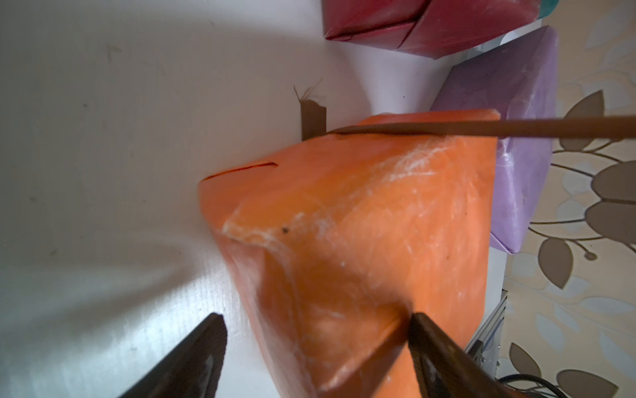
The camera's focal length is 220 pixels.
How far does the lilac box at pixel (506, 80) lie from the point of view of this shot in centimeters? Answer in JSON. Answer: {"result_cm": 18.2}
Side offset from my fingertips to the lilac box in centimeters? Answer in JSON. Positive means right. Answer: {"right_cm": 15.6}
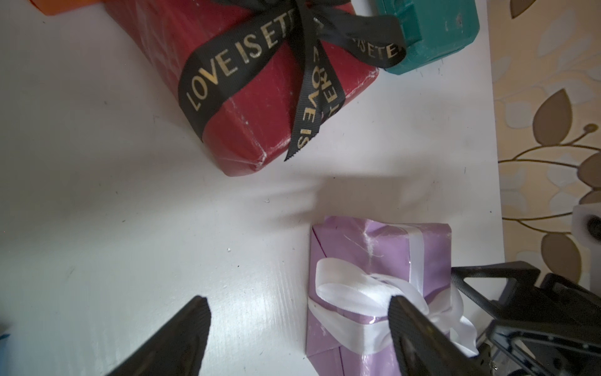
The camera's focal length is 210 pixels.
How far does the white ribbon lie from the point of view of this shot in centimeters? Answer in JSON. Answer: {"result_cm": 14.0}
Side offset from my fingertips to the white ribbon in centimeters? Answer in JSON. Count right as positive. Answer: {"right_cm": 3.6}
